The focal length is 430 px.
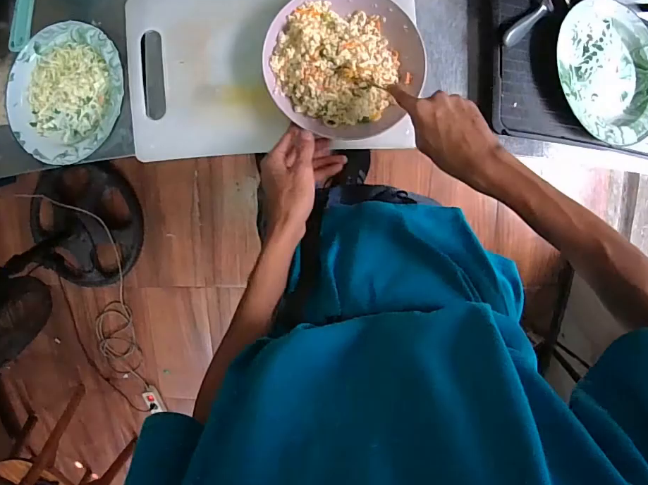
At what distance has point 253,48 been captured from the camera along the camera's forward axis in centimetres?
55.3

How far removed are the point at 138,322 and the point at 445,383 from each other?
4.864 ft

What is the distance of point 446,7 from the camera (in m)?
0.523

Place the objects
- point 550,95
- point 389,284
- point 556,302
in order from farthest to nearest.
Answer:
point 556,302, point 550,95, point 389,284

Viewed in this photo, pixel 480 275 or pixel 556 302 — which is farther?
pixel 556 302

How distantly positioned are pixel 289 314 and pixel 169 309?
1.166 meters

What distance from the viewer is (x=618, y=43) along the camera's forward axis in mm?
488

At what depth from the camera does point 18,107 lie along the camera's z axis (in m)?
0.522

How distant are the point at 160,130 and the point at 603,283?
570 millimetres

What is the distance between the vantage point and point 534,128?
541 mm

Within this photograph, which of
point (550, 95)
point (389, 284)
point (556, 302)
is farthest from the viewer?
point (556, 302)

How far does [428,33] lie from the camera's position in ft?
1.750

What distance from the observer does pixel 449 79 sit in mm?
548

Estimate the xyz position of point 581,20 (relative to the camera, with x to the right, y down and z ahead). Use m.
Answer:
(0.368, -0.314, 0.468)

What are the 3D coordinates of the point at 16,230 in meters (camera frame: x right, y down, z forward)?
(-1.167, -0.063, 1.351)

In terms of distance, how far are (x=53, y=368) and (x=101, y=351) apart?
283 mm

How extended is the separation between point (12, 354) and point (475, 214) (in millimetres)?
1414

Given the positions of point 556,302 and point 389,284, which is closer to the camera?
point 389,284

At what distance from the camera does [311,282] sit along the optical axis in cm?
47.7

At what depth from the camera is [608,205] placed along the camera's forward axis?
1441 millimetres

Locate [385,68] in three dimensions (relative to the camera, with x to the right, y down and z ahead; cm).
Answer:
(8.0, -21.9, 51.0)

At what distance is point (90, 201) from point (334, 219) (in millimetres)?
1137
